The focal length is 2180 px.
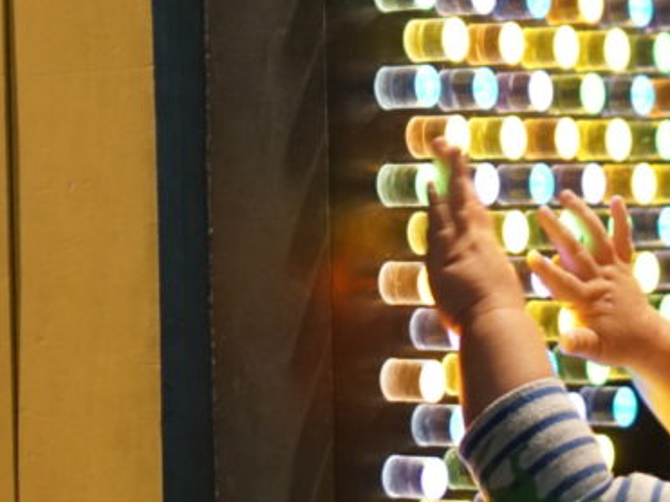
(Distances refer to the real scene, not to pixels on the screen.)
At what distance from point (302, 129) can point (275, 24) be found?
0.05m

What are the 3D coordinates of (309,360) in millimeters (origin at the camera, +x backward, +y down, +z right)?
(-1023, 51, -12)

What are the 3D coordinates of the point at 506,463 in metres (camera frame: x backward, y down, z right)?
(-0.98, 0.10, 0.08)

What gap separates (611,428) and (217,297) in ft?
1.00

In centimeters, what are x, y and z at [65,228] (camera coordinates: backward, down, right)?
(-102, -1, -12)

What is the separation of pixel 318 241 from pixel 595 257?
0.16 metres

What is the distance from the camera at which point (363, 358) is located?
105 cm

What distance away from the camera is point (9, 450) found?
1046 millimetres

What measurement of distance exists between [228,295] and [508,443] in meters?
0.14

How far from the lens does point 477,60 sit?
107cm

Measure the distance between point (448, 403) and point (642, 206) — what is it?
0.19 meters

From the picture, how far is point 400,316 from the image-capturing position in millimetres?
1061

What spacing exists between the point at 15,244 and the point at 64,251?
4 centimetres

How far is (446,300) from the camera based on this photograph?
3.32 ft

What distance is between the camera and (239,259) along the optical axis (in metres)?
0.98

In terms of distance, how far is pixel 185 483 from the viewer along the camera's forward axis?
3.18 ft

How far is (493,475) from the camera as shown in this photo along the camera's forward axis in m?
0.98

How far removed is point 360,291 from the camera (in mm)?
1049
